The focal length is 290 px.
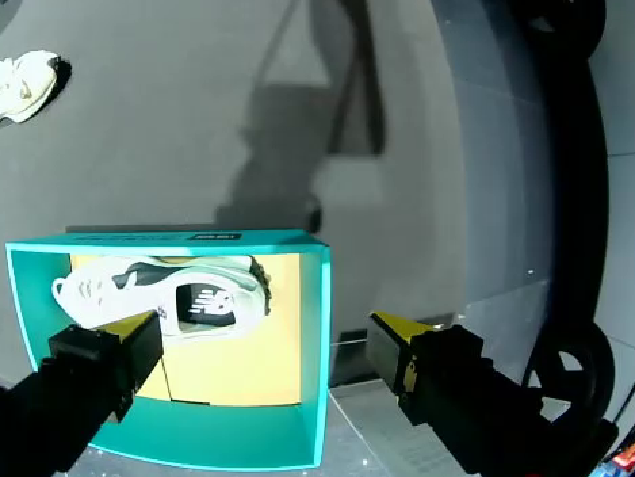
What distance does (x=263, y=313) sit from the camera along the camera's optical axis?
302mm

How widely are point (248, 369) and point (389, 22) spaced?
607 millimetres

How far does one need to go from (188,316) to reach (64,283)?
18.5cm

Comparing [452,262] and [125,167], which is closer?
[125,167]

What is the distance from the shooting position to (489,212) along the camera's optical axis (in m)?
1.279

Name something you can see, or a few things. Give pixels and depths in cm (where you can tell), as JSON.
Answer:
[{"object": "teal cardboard shoebox", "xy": [314, 335]}, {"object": "white sneaker", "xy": [159, 296], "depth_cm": 26.3}]

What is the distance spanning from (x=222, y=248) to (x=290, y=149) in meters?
0.193

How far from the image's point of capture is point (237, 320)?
0.298 meters

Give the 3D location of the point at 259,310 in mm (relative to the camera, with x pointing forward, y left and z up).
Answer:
(299, 61, -79)

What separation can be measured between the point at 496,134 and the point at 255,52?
1442 millimetres

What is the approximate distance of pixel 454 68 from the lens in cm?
119.6

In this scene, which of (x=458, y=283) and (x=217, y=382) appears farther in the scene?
(x=458, y=283)

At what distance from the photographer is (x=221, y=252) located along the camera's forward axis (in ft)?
0.768

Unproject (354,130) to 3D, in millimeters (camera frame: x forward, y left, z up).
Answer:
(387, -55, 151)

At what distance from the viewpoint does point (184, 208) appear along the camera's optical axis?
1.158 ft

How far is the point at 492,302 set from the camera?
4.379ft

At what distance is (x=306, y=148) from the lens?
1.235 feet
